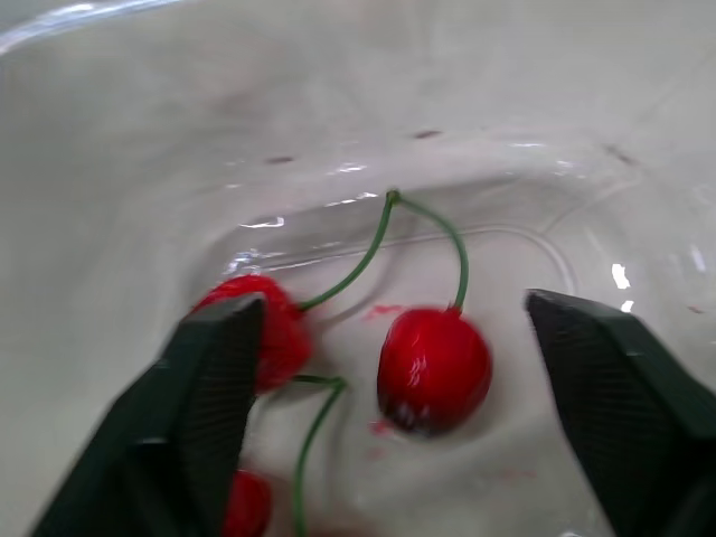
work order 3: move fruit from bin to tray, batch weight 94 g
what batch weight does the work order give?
the work order gives a batch weight of 94 g.
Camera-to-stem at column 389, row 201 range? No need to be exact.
I'd estimate 12 cm.
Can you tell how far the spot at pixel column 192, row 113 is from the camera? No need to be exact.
13 cm from the camera.
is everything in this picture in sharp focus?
no, the image is fairly soft and the black gripper fingers near the camera look blurry.
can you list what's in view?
there are red cherries with green stems, a clear container with some red smears, and two black gripper fingers.
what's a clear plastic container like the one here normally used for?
it's normally used for holding or storing things like food.
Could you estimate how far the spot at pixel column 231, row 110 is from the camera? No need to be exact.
The spot at pixel column 231, row 110 sits about 13 cm away.
